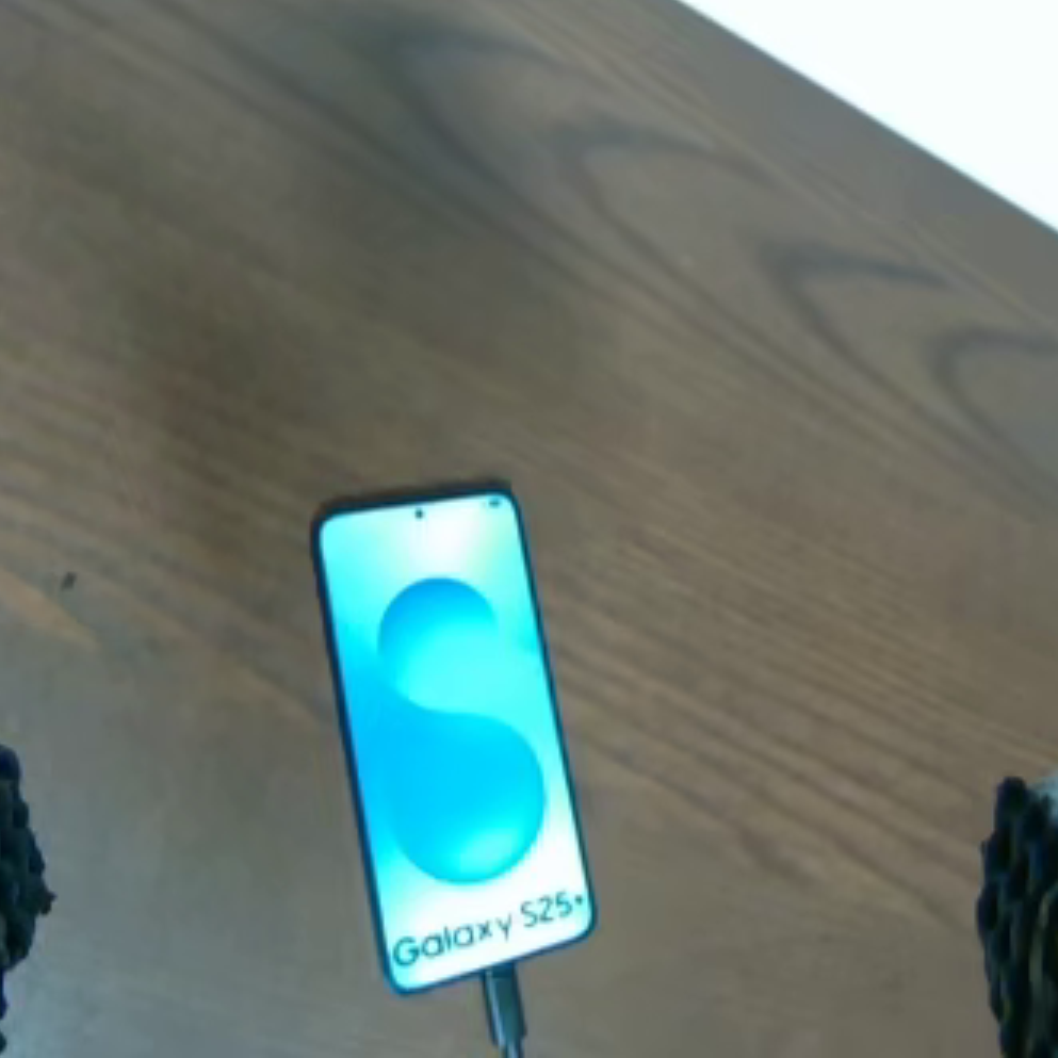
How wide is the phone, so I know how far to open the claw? approx. 7.4 centimetres
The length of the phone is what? approx. 15.7 centimetres
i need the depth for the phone approx. 35.5 centimetres
